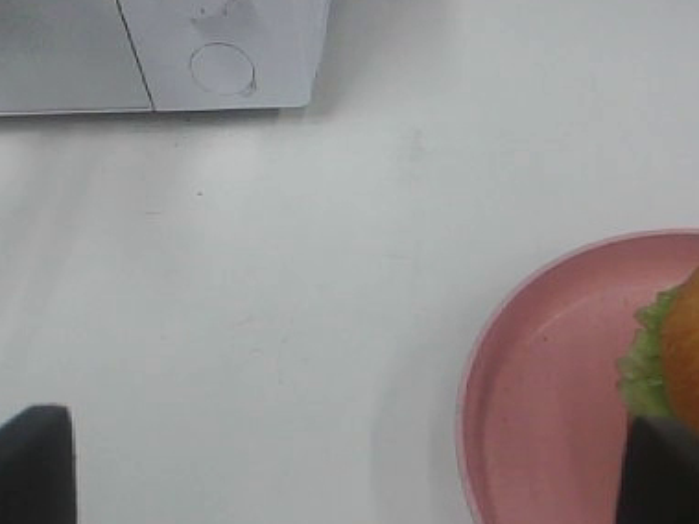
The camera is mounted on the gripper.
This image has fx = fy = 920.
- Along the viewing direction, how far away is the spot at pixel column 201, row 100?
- Approx. 51.6 cm
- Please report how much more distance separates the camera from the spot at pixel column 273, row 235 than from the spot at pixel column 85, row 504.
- Approx. 8.7 cm
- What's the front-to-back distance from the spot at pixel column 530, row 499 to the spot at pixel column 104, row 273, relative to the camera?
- Approx. 10.6 cm
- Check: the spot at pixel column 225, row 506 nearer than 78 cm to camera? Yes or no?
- Yes
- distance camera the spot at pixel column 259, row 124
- Approx. 53.8 cm
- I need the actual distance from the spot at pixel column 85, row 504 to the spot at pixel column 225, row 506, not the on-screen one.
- Approx. 6.0 cm
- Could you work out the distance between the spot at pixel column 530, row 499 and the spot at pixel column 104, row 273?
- Approx. 24.0 cm
